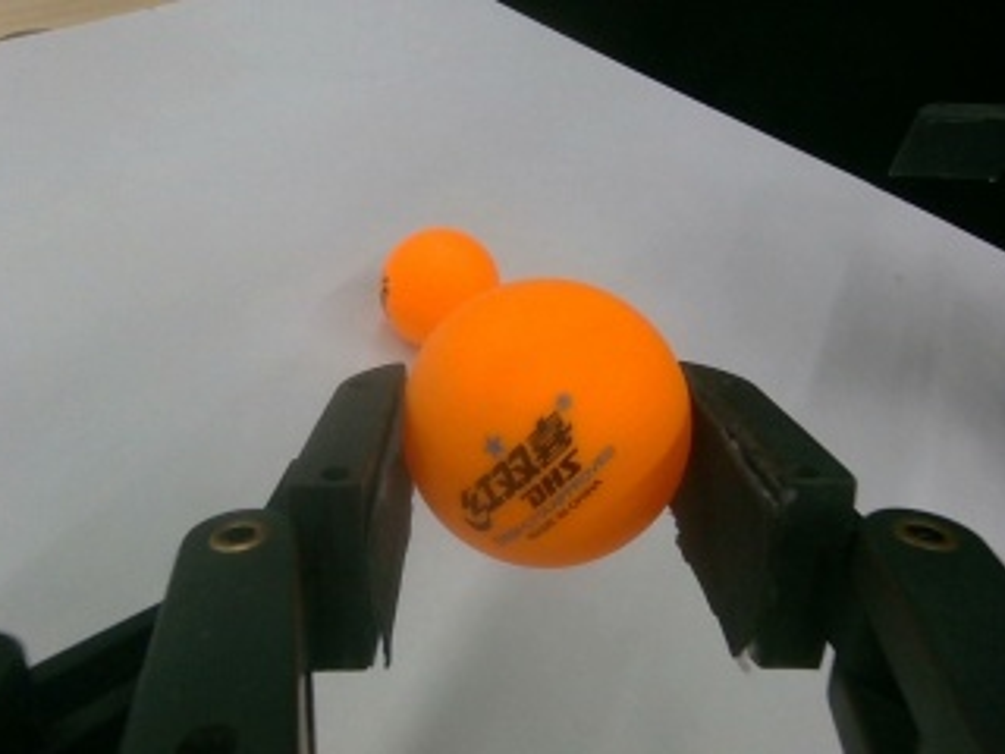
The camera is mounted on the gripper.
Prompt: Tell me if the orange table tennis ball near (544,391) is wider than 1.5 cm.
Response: Yes

